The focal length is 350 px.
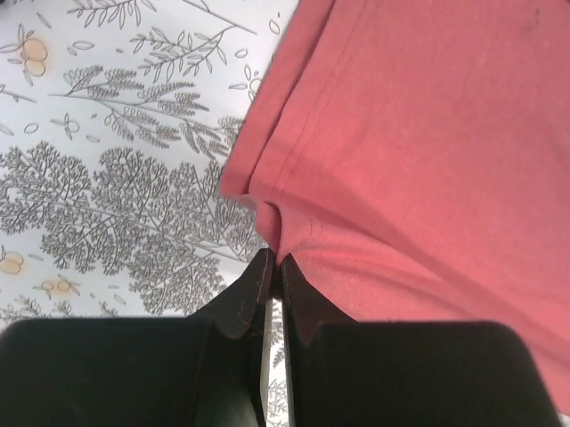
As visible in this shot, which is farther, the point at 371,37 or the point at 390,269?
the point at 390,269

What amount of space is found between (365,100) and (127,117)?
127mm

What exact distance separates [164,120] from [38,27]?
0.067 metres

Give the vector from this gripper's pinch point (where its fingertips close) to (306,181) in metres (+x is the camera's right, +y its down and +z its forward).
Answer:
(0.018, -0.038, 0.050)

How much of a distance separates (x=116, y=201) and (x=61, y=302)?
0.077 meters

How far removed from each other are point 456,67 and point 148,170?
7.05 inches

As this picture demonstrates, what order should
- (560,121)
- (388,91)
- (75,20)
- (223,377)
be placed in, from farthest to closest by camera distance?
(560,121) > (388,91) > (75,20) > (223,377)

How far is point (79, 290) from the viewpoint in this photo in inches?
8.33

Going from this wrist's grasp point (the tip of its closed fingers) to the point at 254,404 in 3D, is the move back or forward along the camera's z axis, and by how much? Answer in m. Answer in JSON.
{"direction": "back", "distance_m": 0.081}

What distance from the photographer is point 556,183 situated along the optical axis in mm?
228

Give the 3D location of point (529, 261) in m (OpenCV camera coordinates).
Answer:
(0.181, 0.033, 0.248)

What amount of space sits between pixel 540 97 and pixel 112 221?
26.0 centimetres

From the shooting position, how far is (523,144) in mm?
214

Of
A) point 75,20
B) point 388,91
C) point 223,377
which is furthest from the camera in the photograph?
point 388,91

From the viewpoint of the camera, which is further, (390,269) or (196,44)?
(390,269)

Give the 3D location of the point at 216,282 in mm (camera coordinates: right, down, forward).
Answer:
(-39, 42, 223)

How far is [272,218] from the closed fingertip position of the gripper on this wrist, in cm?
3.0

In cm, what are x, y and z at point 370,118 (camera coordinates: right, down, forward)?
(5.2, -5.5, 19.4)

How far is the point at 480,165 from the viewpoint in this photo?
215 mm

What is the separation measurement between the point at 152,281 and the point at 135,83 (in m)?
0.116

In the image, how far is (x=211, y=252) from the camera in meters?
0.214

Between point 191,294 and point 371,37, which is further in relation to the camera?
point 191,294

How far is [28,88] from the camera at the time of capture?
6.59 inches

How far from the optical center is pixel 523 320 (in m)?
0.266

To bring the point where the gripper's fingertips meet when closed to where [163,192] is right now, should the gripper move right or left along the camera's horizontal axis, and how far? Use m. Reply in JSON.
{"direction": "left", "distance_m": 0.063}

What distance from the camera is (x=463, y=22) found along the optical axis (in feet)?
0.600

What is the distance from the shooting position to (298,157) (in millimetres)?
196
